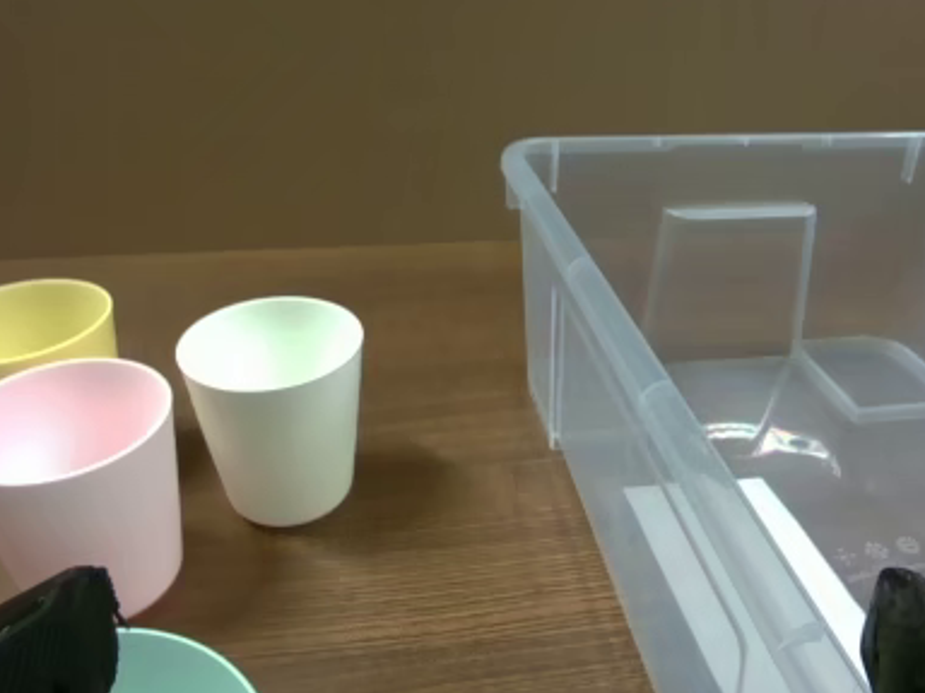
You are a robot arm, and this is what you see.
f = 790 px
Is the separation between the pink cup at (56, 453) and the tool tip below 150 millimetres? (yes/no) No.
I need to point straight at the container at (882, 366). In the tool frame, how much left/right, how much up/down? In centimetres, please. Move 23.5 centimetres to the right and 15.5 centimetres down.
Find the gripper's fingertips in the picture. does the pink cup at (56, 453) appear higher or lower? The pink cup at (56, 453) is higher in the picture.
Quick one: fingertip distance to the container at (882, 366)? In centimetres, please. The gap is 44.5 centimetres.
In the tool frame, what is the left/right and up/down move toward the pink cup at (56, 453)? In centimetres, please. Aligning the claw with the pink cup at (56, 453) in the gripper's own frame takes 17.2 centimetres to the left and 10.6 centimetres down.
